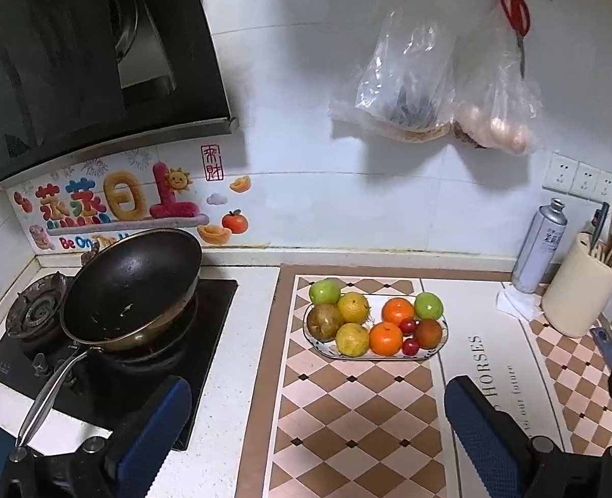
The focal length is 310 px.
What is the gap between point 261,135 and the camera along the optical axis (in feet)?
1.93

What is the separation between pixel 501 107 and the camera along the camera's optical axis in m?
0.41

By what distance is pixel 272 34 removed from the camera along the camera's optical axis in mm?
463

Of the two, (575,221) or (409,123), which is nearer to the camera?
(409,123)

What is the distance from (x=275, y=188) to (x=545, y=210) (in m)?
0.61

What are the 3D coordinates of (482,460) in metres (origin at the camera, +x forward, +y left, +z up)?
(0.069, -0.055, -0.064)

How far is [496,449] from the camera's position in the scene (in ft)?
0.21

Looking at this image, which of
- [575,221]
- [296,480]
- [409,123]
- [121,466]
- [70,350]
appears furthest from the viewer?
[575,221]

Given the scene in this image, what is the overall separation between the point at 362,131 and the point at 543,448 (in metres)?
0.59

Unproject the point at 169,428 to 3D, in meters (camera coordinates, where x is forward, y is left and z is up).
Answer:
(0.086, 0.047, -0.059)

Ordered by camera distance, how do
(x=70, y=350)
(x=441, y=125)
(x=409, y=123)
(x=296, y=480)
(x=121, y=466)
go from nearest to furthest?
(x=121, y=466) < (x=296, y=480) < (x=409, y=123) < (x=441, y=125) < (x=70, y=350)

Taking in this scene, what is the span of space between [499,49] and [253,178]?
1.783ft

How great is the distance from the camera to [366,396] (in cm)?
47.2

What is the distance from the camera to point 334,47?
47.2 centimetres

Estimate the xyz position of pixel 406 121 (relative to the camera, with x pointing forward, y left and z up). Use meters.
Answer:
(0.439, -0.151, 0.201)

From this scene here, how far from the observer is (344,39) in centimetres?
46.2

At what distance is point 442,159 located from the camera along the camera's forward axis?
0.58 metres

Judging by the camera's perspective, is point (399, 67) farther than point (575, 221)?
No

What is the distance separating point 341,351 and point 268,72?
51.7 cm

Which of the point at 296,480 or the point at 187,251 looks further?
the point at 187,251

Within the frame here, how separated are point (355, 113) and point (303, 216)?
26.6cm

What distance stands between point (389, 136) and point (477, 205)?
0.28 meters

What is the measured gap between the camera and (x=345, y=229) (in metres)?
0.71
